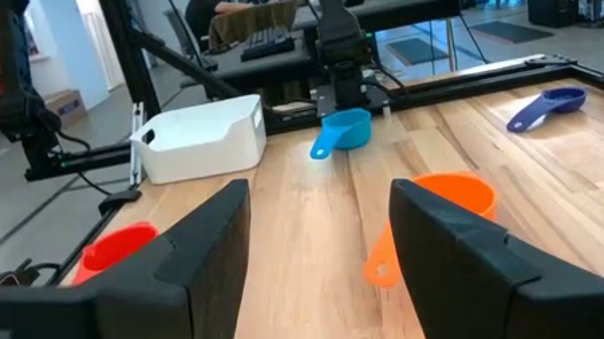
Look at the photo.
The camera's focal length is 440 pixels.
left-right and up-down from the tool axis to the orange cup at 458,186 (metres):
0.146 right; 0.137 down
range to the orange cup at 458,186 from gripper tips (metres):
0.319
